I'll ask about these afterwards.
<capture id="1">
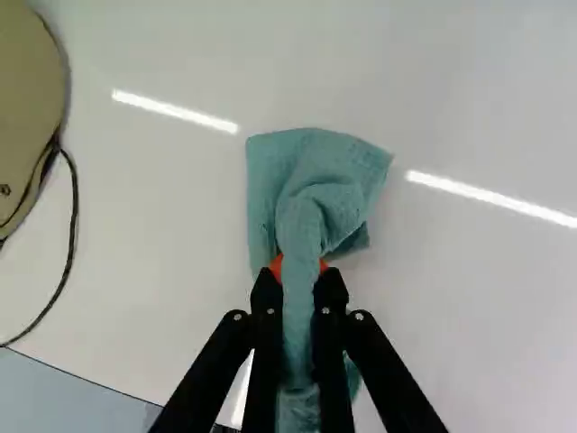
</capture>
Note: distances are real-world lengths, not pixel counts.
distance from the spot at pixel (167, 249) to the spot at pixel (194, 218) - 0.04 m
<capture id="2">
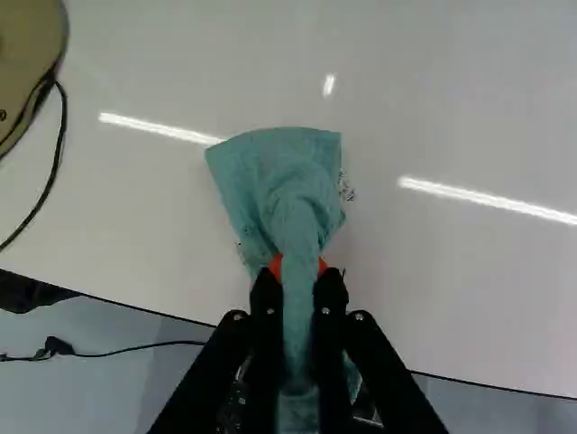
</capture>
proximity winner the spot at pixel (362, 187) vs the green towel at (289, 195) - The green towel at (289, 195)
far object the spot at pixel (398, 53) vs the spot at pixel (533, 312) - The spot at pixel (398, 53)
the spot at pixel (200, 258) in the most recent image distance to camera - 0.21 m
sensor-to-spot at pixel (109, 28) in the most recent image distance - 0.26 m
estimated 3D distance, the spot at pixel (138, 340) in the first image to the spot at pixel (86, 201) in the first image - 0.16 m
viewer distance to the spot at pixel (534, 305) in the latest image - 0.19 m
